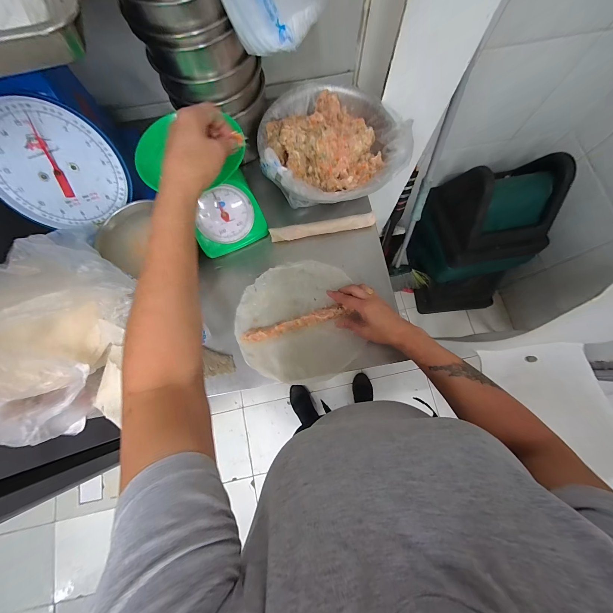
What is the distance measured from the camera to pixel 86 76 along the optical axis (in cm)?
53.4

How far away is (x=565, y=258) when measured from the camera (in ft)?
3.69

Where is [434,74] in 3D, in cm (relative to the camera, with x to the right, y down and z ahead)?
(24.7, -44.8, 50.4)

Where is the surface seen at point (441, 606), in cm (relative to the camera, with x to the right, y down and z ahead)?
(7.5, 16.5, 14.5)

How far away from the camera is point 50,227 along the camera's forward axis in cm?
47.8

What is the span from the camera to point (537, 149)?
1.02 metres

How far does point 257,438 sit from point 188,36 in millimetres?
1371

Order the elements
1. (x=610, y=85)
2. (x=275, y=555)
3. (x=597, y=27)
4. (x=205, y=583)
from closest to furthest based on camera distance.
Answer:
(x=205, y=583)
(x=275, y=555)
(x=597, y=27)
(x=610, y=85)

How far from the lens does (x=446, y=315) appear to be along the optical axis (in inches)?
53.18

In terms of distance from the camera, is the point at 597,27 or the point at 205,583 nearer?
the point at 205,583

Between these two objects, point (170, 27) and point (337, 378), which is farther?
point (337, 378)

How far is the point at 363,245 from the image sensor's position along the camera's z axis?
0.55m

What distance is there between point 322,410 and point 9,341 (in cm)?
115.2

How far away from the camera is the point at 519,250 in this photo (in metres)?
1.10

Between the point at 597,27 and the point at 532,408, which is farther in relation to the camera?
the point at 532,408

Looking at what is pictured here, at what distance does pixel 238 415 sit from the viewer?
4.247 feet

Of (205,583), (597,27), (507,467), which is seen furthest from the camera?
(597,27)

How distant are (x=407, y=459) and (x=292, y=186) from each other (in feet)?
1.42

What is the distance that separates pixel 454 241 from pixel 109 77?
1136 millimetres

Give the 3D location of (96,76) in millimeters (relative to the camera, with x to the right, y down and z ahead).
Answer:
(-434, -477, 542)

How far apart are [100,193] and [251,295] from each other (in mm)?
326

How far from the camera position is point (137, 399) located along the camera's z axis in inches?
9.38

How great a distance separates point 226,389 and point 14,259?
0.37m
